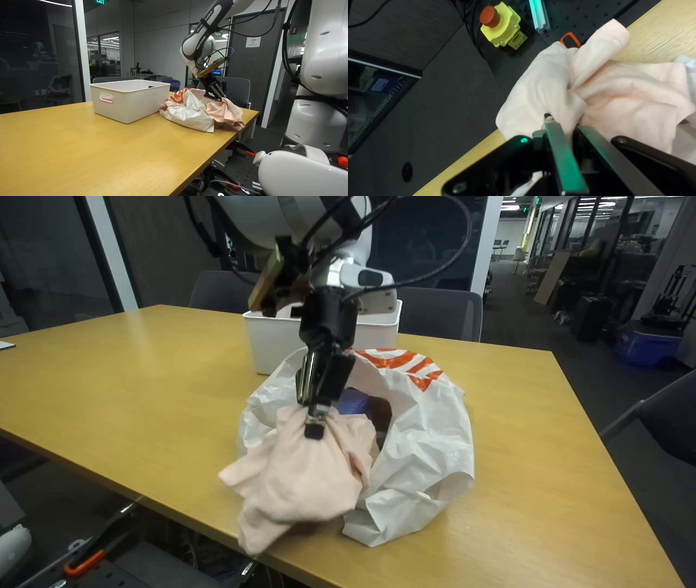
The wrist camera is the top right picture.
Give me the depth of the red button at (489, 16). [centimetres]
It's 37.9 centimetres away.
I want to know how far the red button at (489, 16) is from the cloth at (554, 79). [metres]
It's about 0.272 metres.
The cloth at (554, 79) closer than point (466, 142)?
yes
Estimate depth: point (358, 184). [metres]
The camera is 2.935 metres from point (358, 184).
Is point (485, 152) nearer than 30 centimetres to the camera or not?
no
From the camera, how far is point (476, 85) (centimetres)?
Roughly 184.2 centimetres from the viewpoint.
